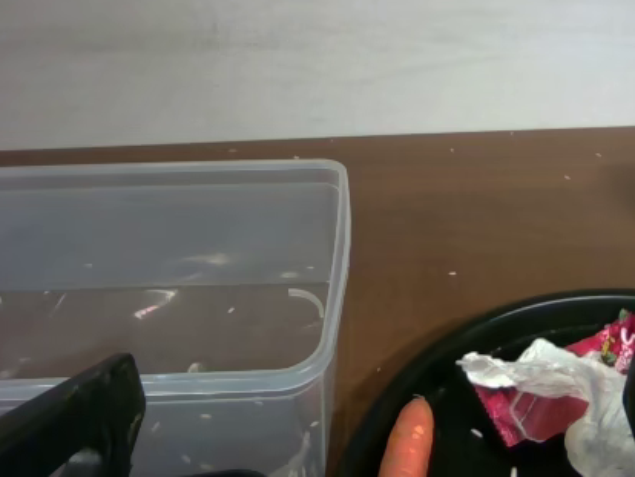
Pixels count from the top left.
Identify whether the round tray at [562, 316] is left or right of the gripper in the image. right
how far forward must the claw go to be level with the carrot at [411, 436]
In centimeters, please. 9.8 centimeters
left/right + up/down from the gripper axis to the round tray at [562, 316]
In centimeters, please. right by 11.5 centimeters / down by 14.0 centimeters
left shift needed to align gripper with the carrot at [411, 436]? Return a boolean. false
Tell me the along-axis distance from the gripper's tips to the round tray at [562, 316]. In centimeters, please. 19.1 centimeters
